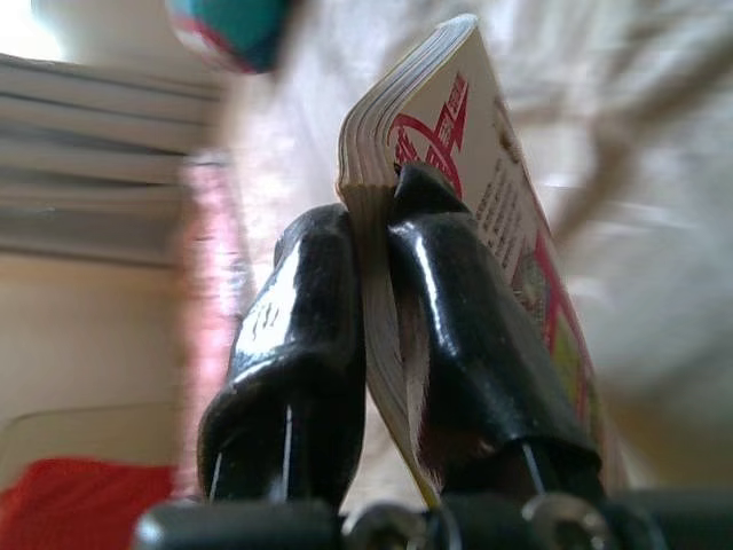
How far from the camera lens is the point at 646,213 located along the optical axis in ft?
0.790

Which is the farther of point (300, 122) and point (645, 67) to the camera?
point (300, 122)

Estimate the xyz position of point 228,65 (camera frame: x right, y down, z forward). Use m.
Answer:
(-0.264, -0.403, 0.888)

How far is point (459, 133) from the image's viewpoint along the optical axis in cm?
14.1

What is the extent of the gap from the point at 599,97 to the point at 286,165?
1.997 ft

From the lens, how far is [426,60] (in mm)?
140

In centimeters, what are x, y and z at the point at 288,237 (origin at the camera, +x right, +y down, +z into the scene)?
(-1.2, -0.5, 7.4)

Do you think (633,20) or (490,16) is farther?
(490,16)

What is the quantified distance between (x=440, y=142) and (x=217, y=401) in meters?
0.093

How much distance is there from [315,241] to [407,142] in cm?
5.0

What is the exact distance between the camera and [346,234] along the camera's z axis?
72 millimetres

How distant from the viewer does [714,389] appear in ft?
0.663

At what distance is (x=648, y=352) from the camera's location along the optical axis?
229mm

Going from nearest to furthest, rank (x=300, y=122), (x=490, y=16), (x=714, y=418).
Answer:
(x=714, y=418), (x=490, y=16), (x=300, y=122)

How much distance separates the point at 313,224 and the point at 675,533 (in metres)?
0.061

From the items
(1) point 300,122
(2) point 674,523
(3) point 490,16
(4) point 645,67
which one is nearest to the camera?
(2) point 674,523

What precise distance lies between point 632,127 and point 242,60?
79.6 centimetres

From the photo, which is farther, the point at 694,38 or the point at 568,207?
the point at 568,207

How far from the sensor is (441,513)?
0.188 feet

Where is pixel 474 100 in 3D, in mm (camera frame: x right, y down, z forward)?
(39, -60, 157)

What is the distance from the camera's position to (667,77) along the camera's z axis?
0.238 metres

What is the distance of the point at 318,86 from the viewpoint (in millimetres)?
711

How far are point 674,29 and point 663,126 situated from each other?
0.174ft
